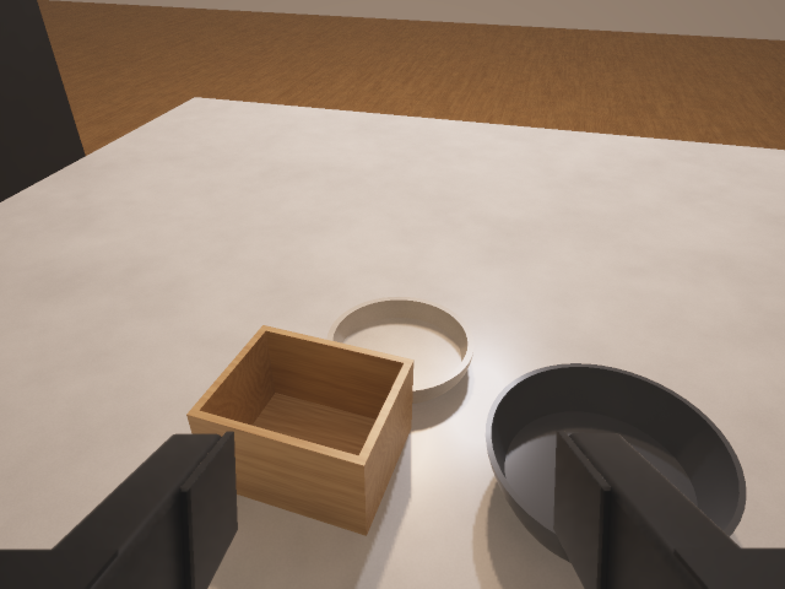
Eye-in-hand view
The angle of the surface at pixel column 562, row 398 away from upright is 24°.
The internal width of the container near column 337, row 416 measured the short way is 2.0 inches.
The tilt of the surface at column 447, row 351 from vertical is 90°.
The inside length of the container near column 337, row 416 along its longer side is 2.5 inches.
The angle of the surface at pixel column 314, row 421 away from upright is 90°.
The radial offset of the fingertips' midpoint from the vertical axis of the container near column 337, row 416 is 3.6 inches.
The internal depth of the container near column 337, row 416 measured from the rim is 1.5 inches.
